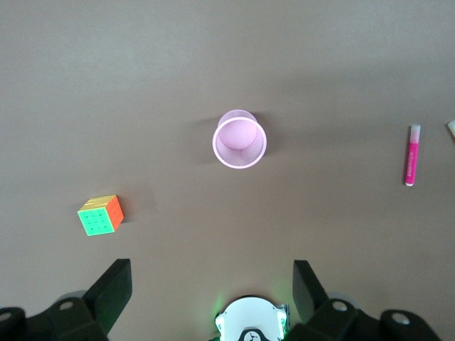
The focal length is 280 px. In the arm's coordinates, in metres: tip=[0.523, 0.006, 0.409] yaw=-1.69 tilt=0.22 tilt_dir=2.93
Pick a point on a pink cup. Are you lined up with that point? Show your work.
Pink cup: pixel (240, 139)
Where the gripper would land: (228, 142)
Gap right in the image ≈ 0.025 m
Gap up in the image ≈ 0.007 m
Image right, in the arm's axes = (cos(yaw), sin(yaw)) = (cos(-1.69), sin(-1.69)) = (-0.119, -0.993)
Image up, in the arm's axes = (-sin(yaw), cos(yaw)) = (0.993, -0.119)
Move = gap right × image right + gap up × image up = 0.025 × (-0.119, -0.993) + 0.007 × (0.993, -0.119) = (0.004, -0.026) m
Goal = tip + move = (0.523, 0.006) + (0.004, -0.026) = (0.527, -0.020) m
Length of the move = √(0.004² + (-0.026)²) = 0.026 m
Lined up (within 0.02 m)? 0.026 ≥ 0.02, so no
